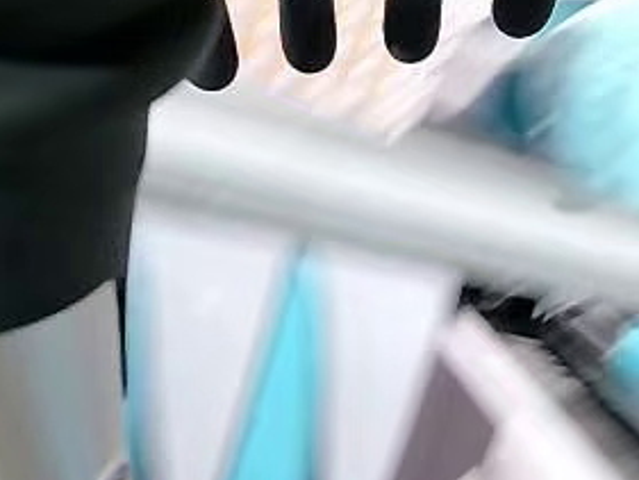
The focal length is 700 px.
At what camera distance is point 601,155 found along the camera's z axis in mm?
439

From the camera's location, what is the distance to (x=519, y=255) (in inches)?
14.53

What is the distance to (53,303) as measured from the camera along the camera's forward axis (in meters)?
0.07

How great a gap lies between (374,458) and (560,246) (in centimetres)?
15.3

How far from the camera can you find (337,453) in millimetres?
339

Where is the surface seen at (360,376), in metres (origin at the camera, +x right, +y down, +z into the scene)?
(0.021, 0.064, 0.331)

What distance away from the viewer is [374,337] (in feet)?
1.08

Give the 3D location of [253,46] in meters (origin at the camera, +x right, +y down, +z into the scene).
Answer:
(-0.032, -0.097, 0.352)

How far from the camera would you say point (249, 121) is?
0.35m

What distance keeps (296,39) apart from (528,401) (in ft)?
0.81

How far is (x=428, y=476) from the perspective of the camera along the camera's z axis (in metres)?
0.35

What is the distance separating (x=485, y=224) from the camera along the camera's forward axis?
0.37 m

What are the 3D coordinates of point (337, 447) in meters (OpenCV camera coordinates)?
(0.010, 0.098, 0.338)

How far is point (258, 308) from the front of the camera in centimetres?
31.4

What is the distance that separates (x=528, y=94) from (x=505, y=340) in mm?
213
